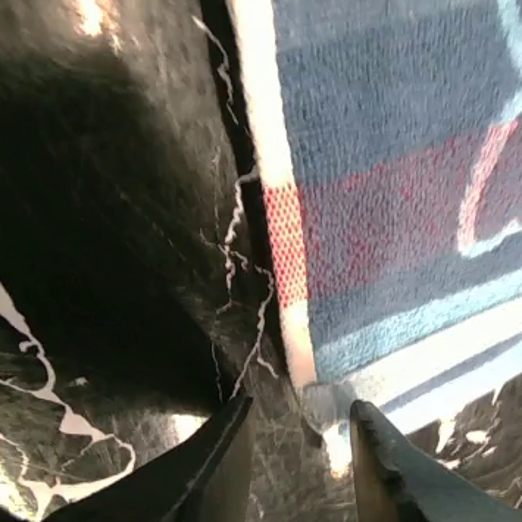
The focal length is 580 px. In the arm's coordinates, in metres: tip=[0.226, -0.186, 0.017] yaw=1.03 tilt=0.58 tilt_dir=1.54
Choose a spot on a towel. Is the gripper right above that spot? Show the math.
Towel: at (497, 161)
Spot straight below the gripper: (281, 393)
Error right in the image: about 0.057 m
Error up in the image: about 0.057 m
Image right, in the arm's axes = (cos(yaw), sin(yaw)) = (cos(1.03), sin(1.03)) = (0.515, 0.857)
Image up, in the arm's axes = (-sin(yaw), cos(yaw)) = (-0.857, 0.515)
Move = error right * image right + error up * image up = 0.057 * (0.515, 0.857) + 0.057 * (-0.857, 0.515) = (-0.019, 0.078) m
New position = tip + move = (0.226, -0.186) + (-0.019, 0.078) = (0.207, -0.108) m
Distance to move = sqrt((-0.019)^2 + 0.078^2) = 0.080 m
Lined up (within 0.02 m)? 0.080 >= 0.02, so no
